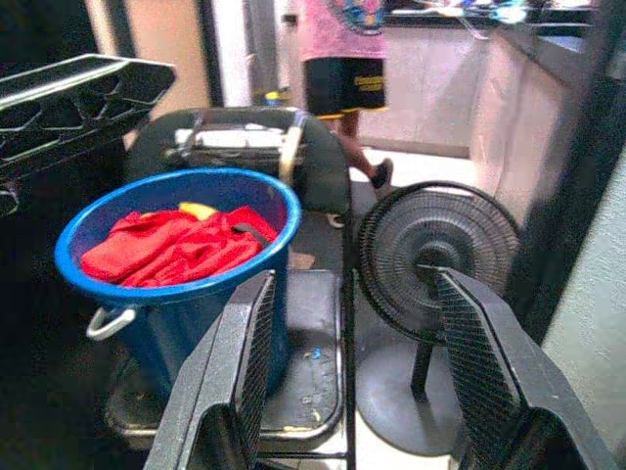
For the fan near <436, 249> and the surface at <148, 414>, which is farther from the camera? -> I'd go with the fan near <436, 249>.
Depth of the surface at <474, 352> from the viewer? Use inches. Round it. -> Approximately 3 in.
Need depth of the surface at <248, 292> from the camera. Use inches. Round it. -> Roughly 4 in from the viewpoint.
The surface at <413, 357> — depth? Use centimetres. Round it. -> I'd say 113 cm.
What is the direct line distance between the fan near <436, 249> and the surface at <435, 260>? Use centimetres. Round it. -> Close to 2 cm.
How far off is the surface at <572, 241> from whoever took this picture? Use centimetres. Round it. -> About 44 cm from the camera.
